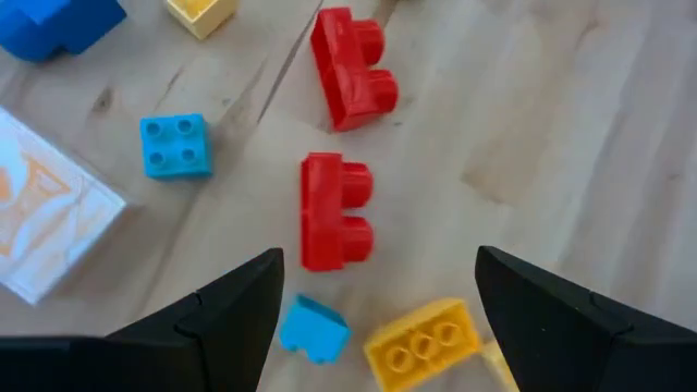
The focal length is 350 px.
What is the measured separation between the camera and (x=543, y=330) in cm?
7.5

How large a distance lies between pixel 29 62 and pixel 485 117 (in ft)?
0.913

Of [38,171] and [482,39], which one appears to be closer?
[38,171]

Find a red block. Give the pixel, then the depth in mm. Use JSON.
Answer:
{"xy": [334, 212], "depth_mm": 189}

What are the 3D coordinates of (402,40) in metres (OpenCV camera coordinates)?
(0.034, -0.106, 0.236)

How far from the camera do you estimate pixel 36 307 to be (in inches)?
7.50

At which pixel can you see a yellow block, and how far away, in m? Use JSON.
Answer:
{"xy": [423, 342], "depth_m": 0.206}

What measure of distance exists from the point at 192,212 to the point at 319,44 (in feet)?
0.411

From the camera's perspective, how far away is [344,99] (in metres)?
0.193

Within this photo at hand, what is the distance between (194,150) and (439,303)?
0.541 feet

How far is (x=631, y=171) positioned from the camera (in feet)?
0.843

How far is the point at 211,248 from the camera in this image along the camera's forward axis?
207 mm

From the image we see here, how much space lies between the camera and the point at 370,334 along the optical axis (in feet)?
0.716

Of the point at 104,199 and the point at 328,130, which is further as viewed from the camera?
the point at 328,130

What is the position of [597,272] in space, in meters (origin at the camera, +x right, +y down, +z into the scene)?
(0.173, 0.052, 0.246)

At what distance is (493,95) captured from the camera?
0.799 ft

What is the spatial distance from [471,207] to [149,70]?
0.218m

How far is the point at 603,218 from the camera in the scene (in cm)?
25.0

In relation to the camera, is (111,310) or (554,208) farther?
(554,208)
